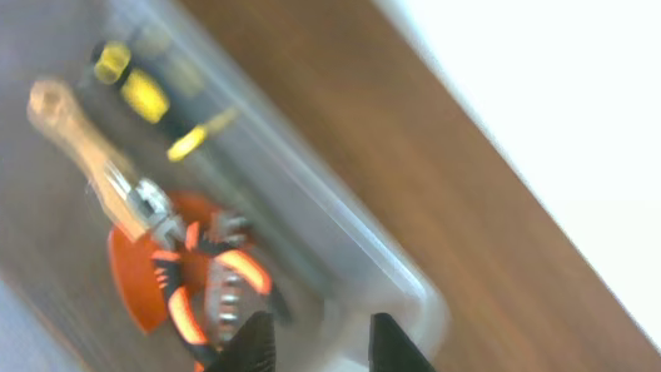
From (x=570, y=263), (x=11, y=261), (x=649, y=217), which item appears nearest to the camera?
(x=11, y=261)

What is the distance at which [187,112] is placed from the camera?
12.35 inches

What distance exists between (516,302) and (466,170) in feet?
0.428

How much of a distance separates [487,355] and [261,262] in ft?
0.694

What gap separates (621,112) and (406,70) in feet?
0.622

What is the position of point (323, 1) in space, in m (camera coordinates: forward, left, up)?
(0.415, 0.007, 0.189)

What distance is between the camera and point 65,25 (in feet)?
1.071

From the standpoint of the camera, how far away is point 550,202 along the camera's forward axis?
1.364 ft

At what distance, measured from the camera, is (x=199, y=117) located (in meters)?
0.318

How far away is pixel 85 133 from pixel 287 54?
18.7 cm

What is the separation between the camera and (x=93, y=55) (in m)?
0.324

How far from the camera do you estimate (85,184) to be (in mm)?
296

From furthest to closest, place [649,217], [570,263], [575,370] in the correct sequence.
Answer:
[570,263] > [575,370] > [649,217]

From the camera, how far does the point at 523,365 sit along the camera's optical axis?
361 millimetres

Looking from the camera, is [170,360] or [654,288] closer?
[170,360]

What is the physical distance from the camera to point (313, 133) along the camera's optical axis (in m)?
0.366

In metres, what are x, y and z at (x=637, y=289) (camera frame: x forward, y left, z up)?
(0.398, -0.298, -0.101)

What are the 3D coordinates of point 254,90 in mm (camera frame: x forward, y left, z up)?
(361, 68, 85)

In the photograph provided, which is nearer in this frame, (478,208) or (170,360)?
(170,360)

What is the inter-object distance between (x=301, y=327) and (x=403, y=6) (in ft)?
1.058

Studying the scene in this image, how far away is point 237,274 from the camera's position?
28.1 cm

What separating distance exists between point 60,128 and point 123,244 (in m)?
0.097

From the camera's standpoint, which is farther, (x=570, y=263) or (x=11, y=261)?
(x=570, y=263)
